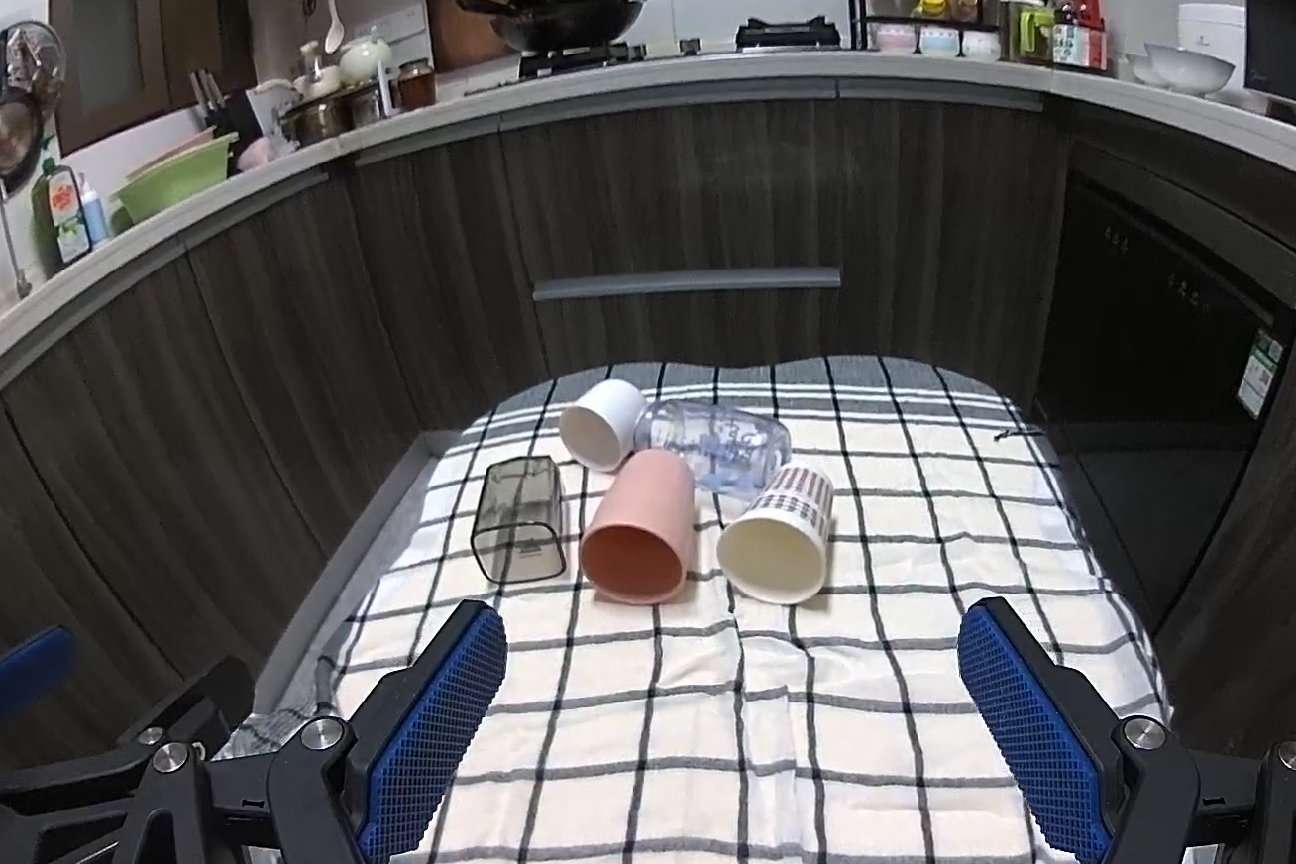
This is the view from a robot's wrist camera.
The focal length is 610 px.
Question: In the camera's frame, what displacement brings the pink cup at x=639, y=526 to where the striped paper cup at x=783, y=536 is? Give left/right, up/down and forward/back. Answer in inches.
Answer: Right by 3.6 inches, then down by 0.3 inches, then forward by 0.1 inches

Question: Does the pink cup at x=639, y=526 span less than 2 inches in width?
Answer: No

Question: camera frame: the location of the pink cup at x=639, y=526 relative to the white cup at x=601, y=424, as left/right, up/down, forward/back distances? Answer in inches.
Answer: Right by 2.1 inches, then down by 2.7 inches, then back by 5.3 inches

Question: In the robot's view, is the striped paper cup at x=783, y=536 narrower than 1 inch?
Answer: No

